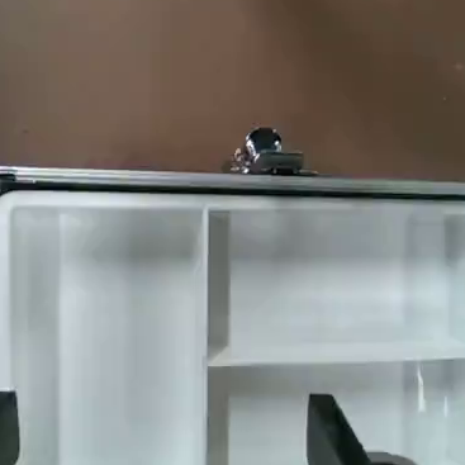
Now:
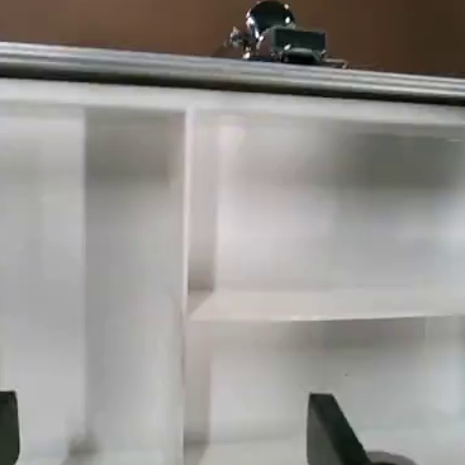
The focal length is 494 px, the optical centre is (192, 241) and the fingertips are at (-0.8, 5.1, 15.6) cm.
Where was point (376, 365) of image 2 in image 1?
[369, 408]
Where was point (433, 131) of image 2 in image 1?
[391, 217]
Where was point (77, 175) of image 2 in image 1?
[126, 258]
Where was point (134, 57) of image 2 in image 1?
[166, 175]
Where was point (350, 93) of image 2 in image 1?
[323, 193]
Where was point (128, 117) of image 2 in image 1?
[161, 214]
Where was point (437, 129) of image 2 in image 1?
[394, 216]
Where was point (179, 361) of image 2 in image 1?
[202, 401]
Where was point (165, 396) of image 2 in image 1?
[192, 433]
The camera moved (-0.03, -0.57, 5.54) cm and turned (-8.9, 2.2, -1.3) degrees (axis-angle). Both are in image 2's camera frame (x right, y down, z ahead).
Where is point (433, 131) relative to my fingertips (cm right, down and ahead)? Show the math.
Match in image 1: (391, 217)
Lens distortion: small
Without the rotation = (391, 217) rotated by (8.9, -2.2, 1.3) degrees = (374, 144)
Shift in x = 374 - 433 = -59 px
Pixels from centre = 374 - 192 = 182 px
Depth = (focal length * move right - pixels from centre * move ahead) / shift = (494 * (-0.03) - 182 * 5.54) / (-59) = (-14.82 - 1008.28) / (-59) = -1023.1 / (-59) = 17.3 cm
Right of the camera: about 8.6 cm
Down from the camera: about -3.9 cm
Offset = (right, down, depth) - fingertips = (8.6, -3.9, 17.3) - (-0.8, 5.1, 15.6) = (9.4, -9.0, 1.7) cm
Is that point where the fingertips would close? no
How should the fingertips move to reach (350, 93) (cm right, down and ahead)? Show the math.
Match in image 1: (323, 193)
Lens distortion: small
Without the rotation = (323, 193) rotated by (8.9, -2.2, 1.3) degrees = (308, 117)
Shift in x = 308 - 350 = -42 px
Pixels from centre = 308 - 192 = 116 px
Depth = (focal length * move right - pixels from centre * move ahead) / shift = (494 * (-0.03) - 116 * 5.54) / (-42) = (-14.82 - 642.64) / (-42) = -657.46 / (-42) = 15.7 cm
Right of the camera = (x - centre x) * depth / focal length = (350 - 192) * 15.7 / 494 = 5.0 cm
Down from the camera = (y - centre y) * depth / focal length = (93 - 241) * 15.7 / 494 = -4.7 cm
Offset = (right, down, depth) - fingertips = (5.0, -4.7, 15.7) - (-0.8, 5.1, 15.6) = (5.8, -9.8, 0.1) cm
Is that point where the fingertips would close? no
